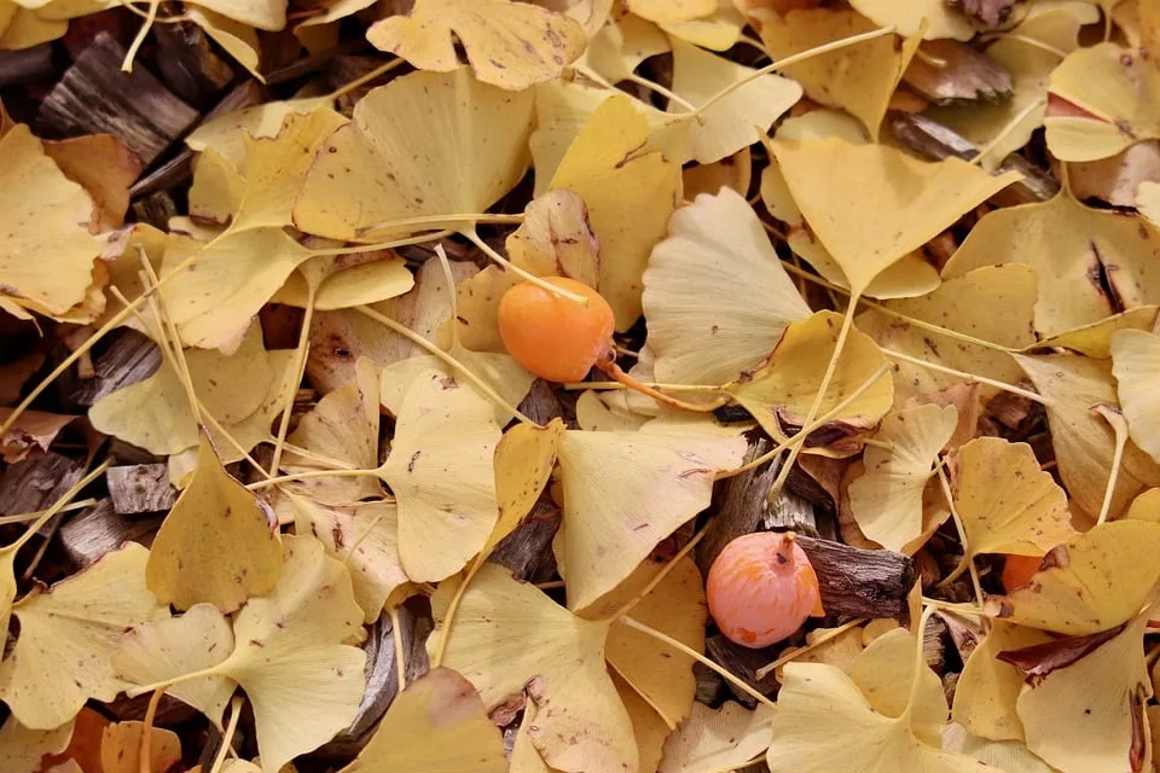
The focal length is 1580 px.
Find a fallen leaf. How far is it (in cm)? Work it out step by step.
Location: (417, 157)
Endpoints: (294, 210), (531, 106)
Size in pixels = sqrt((531 - 294)^2 + (210 - 106)^2) = 259 px
Real size ≈ 5.8 cm
Depth = focal length * real size / size in pixels = 1580 * 5.8 / 259 = 35.4 cm
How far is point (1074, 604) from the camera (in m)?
0.329
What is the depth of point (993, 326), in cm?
36.6
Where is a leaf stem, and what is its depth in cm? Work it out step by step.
Location: (445, 361)
Endpoints: (360, 306), (537, 424)
Size in pixels = sqrt((537 - 360)^2 + (424 - 306)^2) = 213 px
Real size ≈ 4.8 cm
Depth = focal length * real size / size in pixels = 1580 * 4.8 / 213 = 35.6 cm
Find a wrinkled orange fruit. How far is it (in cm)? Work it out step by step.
Location: (761, 588)
Endpoints: (725, 634), (798, 545)
Size in pixels = sqrt((798 - 725)^2 + (634 - 545)^2) = 115 px
Real size ≈ 2.4 cm
Depth = focal length * real size / size in pixels = 1580 * 2.4 / 115 = 33.0 cm
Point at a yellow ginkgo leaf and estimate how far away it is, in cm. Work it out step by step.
Location: (892, 192)
Endpoints: (793, 195), (1015, 180)
Size in pixels = sqrt((1015 - 793)^2 + (195 - 180)^2) = 223 px
Real size ≈ 5.1 cm
Depth = focal length * real size / size in pixels = 1580 * 5.1 / 223 = 36.1 cm
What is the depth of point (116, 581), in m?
0.336
